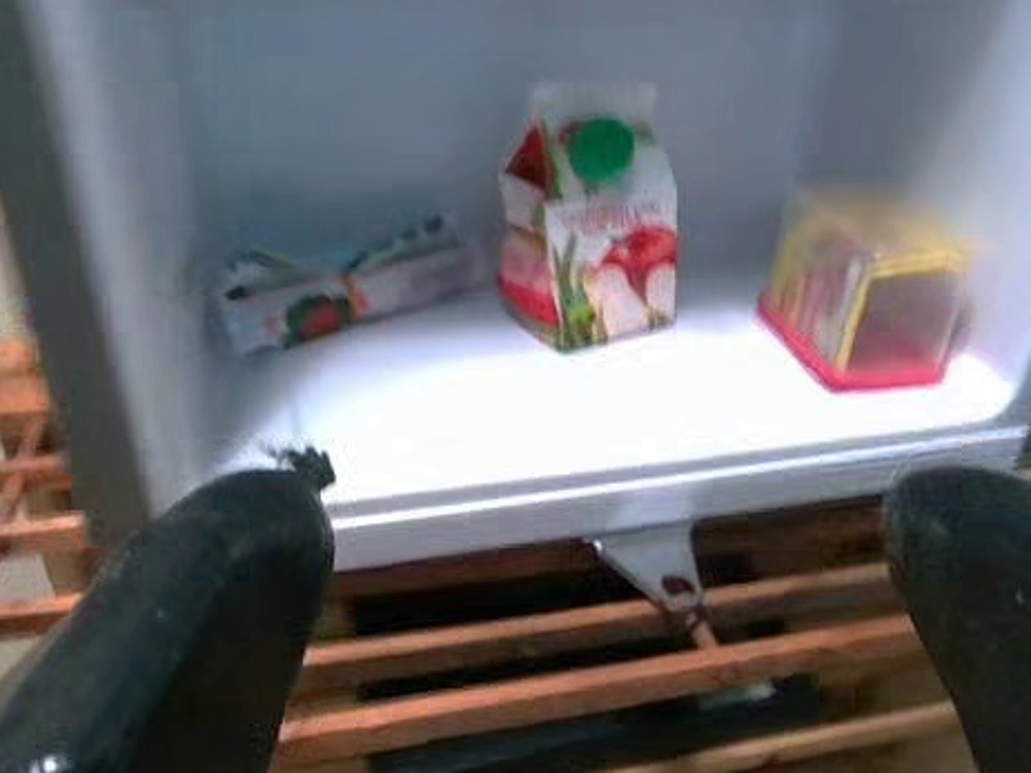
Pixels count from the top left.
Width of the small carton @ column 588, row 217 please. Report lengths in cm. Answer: 8.0
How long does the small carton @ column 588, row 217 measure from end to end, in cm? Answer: 11.8
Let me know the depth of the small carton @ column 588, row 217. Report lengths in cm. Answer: 41.2
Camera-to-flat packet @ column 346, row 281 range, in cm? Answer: 42.8
